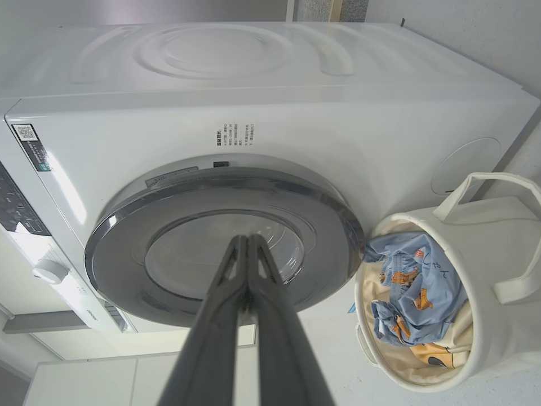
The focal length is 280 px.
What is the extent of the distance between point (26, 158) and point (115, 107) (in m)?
0.139

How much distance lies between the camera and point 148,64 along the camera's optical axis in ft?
1.358

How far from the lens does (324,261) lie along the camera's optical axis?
536 mm

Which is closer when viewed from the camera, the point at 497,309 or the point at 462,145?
the point at 497,309

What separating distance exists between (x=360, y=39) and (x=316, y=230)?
415 mm

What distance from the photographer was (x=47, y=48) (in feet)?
1.556

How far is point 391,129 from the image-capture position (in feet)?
1.273

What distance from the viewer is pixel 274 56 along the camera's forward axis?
46.9cm

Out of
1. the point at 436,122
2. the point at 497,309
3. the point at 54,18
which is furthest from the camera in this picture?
the point at 54,18

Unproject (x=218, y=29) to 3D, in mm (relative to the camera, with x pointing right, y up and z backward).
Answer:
(-110, 369, -576)

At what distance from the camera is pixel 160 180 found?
36.0cm

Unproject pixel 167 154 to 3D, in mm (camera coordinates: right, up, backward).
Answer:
(-135, 63, -354)

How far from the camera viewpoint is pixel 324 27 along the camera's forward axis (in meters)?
0.646

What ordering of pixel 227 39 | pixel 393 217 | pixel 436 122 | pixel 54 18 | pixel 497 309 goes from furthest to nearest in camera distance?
pixel 54 18 → pixel 227 39 → pixel 393 217 → pixel 436 122 → pixel 497 309

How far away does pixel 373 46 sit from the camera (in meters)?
0.541

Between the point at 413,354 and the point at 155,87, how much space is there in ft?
1.996

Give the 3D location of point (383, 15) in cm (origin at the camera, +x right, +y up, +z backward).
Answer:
(30.9, 51.4, -76.8)

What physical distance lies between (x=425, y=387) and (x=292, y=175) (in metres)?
0.363

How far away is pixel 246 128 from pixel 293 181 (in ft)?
0.296

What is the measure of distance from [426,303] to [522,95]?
0.326 m

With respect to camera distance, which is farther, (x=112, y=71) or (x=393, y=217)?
(x=393, y=217)

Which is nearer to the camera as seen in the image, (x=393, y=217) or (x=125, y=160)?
(x=125, y=160)

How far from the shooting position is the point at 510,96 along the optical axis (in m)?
0.394
